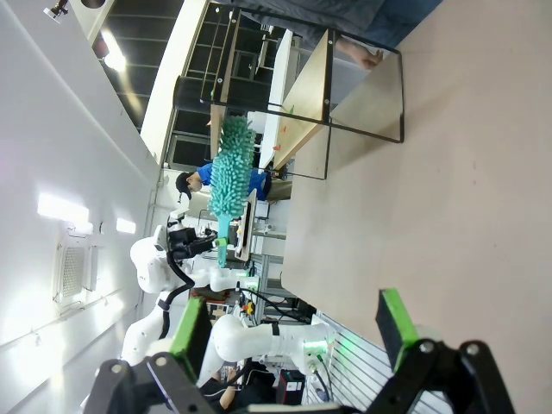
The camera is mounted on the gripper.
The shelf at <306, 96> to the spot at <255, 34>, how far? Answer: 708 centimetres
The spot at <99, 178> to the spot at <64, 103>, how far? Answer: 119 centimetres
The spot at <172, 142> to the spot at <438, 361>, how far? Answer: 613 centimetres
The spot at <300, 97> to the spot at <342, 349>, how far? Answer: 75 centimetres
